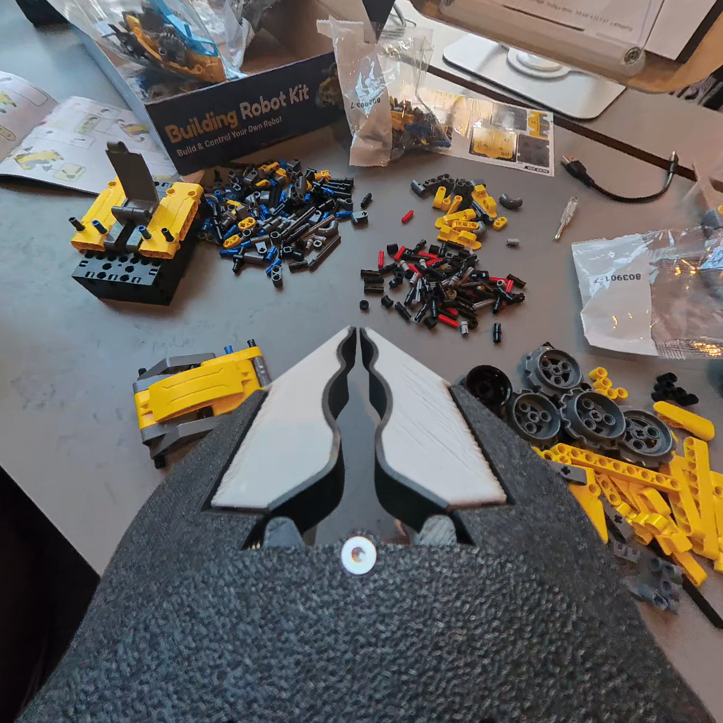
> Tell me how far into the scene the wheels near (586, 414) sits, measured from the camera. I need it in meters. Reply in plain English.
That's 0.191 m.
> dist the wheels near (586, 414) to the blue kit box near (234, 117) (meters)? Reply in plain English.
Straight line: 0.375 m.
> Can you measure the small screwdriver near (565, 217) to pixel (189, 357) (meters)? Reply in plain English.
I'd say 0.348 m.
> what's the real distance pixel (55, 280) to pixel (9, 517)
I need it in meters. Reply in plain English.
~0.192 m
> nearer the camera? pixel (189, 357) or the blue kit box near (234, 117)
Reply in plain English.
That would be pixel (189, 357).
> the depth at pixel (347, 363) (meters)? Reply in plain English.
Around 0.124 m.
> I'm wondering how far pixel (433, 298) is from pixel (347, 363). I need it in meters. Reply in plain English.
roughly 0.143 m
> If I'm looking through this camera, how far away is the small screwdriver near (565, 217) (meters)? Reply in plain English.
Roughly 0.289 m from the viewpoint.
